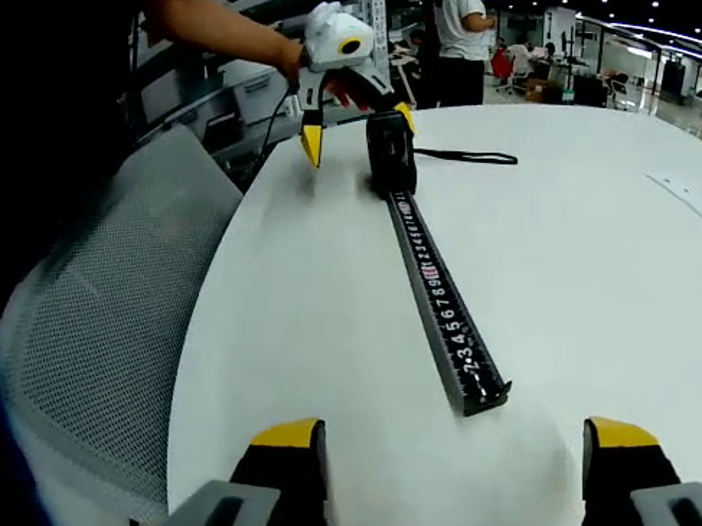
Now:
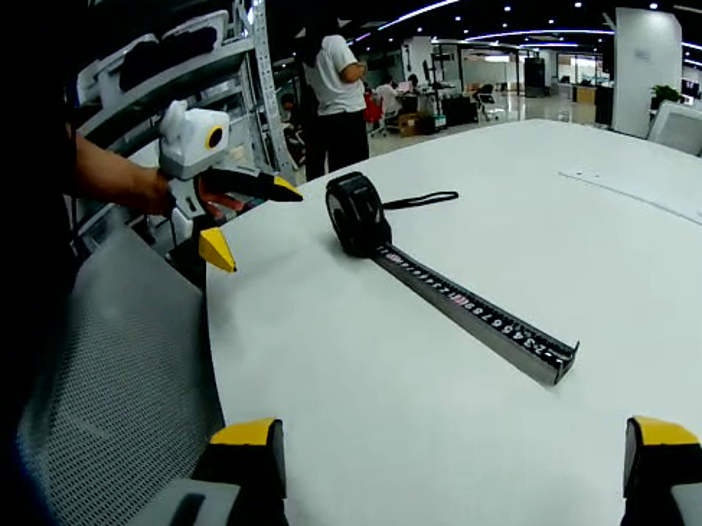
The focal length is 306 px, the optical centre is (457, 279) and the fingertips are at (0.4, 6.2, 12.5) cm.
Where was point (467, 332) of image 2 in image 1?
[418, 311]
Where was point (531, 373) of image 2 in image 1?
[449, 392]
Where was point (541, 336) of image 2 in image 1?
[482, 351]
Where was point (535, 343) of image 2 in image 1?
[470, 357]
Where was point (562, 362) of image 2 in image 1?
[485, 395]
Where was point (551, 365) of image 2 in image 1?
[465, 394]
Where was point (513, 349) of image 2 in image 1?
[443, 354]
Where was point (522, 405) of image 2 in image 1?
[427, 426]
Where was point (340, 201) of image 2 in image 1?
[372, 135]
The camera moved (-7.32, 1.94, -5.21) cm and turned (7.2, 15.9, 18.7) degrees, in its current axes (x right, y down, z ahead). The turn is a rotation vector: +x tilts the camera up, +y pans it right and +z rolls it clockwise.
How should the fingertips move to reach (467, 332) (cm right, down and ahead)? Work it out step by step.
In image 1: (418, 311)
Lens distortion: small
With the camera's turn undone = (418, 311) rotated by (-7.2, -15.9, -18.7) degrees = (346, 381)
Shift in x = 346 − 467 = -121 px
Pixels from centre = 346 − 457 = -111 px
Depth = (focal length × move right − pixels from centre × move ahead) / shift = (306 × (-7.32) − (-111) × (-5.21)) / (-121) = (-2239.92 − 578.31) / (-121) = -2818.23 / (-121) = 23.3 cm
Right of the camera = (x − centre x) × depth / focal length = (467 − 457) × 23.3 / 306 = 0.8 cm
Down from the camera = (y − centre y) × depth / focal length = (332 − 279) × 23.3 / 306 = 4.0 cm
From the fingertips = (right, down, depth) − fingertips = (0.8, 4.0, 23.3) − (0.4, 6.2, 12.5) = (0.4, -2.2, 10.8) cm
Would closing now pinch that exact spot? no
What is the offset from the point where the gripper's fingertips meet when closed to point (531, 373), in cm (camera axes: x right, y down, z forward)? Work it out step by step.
In image 1: (449, 392)
Lens distortion: small
With the camera's turn undone = (449, 392) rotated by (-7.2, -15.9, -18.7) degrees = (407, 453)
Shift in x = 407 − 531 = -124 px
Pixels from centre = 407 − 457 = -50 px
Depth = (focal length × move right − pixels from centre × move ahead) / shift = (306 × (-7.32) − (-50) × (-5.21)) / (-124) = (-2239.92 − 260.5) / (-124) = -2500.42 / (-124) = 20.2 cm
Right of the camera ≈ 5.1 cm
Down from the camera ≈ 6.6 cm
From the fingertips = (right, down, depth) − fingertips = (5.1, 6.6, 20.2) − (0.4, 6.2, 12.5) = (4.7, 0.4, 7.7) cm
Would closing now pinch that exact spot? no
